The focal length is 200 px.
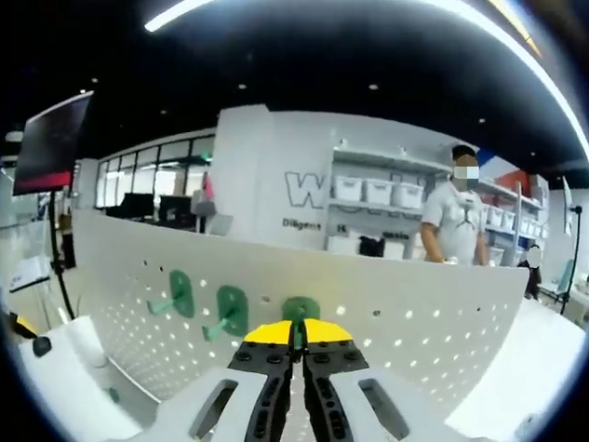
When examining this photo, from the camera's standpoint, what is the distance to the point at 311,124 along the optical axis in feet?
8.52

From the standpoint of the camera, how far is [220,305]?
135 millimetres

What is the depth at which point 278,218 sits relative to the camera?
2727 millimetres

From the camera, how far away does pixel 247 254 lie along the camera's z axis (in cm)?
12.8

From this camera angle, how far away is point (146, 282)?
5.95 inches

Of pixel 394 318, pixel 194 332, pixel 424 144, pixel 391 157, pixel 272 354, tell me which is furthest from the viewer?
pixel 424 144

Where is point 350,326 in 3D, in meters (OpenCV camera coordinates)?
(0.039, 0.073, 0.119)

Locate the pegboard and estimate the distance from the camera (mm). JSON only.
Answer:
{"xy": [415, 324], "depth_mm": 111}

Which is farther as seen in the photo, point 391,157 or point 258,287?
point 391,157

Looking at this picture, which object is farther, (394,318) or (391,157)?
(391,157)

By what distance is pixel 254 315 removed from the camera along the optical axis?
131mm

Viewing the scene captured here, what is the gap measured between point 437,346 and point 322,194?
256.7cm

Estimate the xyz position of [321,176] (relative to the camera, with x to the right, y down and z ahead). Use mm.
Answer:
(363, -605, 2611)

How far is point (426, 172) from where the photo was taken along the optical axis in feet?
6.96

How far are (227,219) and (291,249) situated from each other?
2.64m

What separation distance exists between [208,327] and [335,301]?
0.357 ft

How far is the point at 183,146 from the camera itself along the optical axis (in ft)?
11.43

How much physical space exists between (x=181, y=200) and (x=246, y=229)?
1.44m
